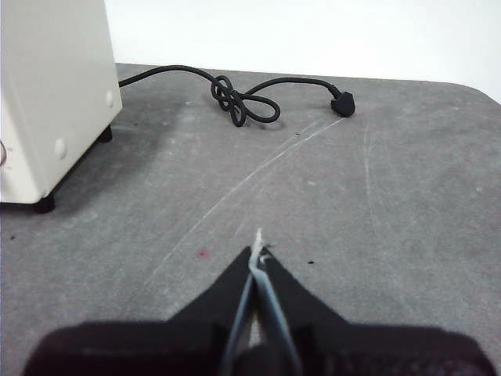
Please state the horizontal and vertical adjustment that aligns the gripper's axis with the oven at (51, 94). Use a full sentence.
The planar move that aligns the end effector with the oven at (51, 94) is 16.5 cm left and 3.9 cm up.
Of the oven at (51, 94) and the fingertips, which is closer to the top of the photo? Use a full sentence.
The oven at (51, 94) is closer to the top edge than the fingertips.
